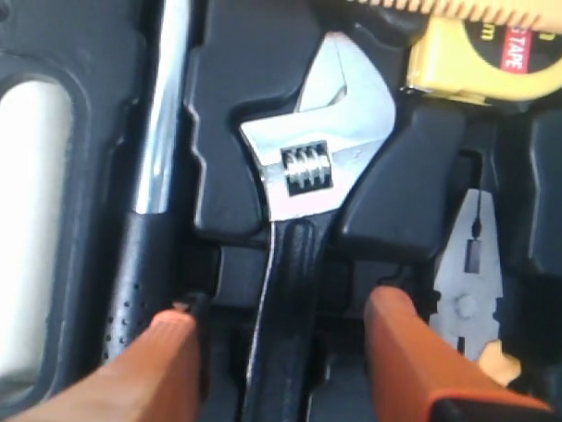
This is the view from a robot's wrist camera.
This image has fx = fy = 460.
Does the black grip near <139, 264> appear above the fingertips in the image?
Yes.
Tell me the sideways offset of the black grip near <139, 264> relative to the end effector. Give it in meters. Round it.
It's 0.04 m left.
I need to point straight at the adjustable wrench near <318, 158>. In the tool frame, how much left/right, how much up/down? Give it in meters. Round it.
Move the gripper 0.01 m right and 0.04 m up.
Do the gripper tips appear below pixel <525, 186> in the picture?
Yes.
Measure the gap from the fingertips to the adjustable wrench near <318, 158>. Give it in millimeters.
The adjustable wrench near <318, 158> is 44 mm away.
